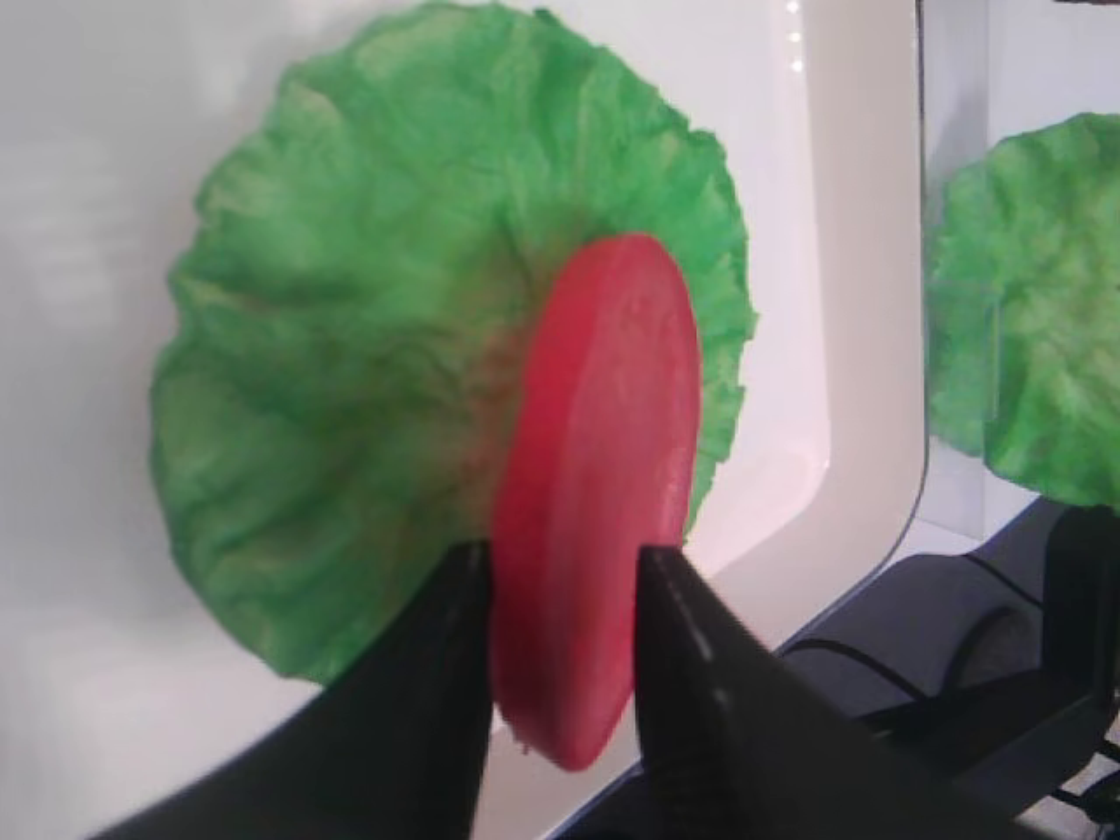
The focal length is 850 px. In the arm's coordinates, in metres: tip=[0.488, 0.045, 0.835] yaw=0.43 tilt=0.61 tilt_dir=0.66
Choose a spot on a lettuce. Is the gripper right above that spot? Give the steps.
Lettuce: at (352, 350)
Where the gripper would land: (569, 578)
Offset right in the image ≈ -0.018 m
Offset up in the image ≈ 0.029 m
Image right, in the arm's axes = (cos(yaw), sin(yaw)) = (cos(0.43), sin(0.43)) = (0.909, 0.417)
Image up, in the arm's axes = (-sin(yaw), cos(yaw)) = (-0.417, 0.909)
Move = offset right × image right + offset up × image up = -0.018 × (0.909, 0.417) + 0.029 × (-0.417, 0.909) = (-0.028, 0.019) m
Target = tip + move = (0.488, 0.045) + (-0.028, 0.019) = (0.460, 0.064) m
Length of the move = √((-0.028)² + 0.019²) = 0.034 m
Lined up (within 0.02 m)? 0.034 ≥ 0.02, so no
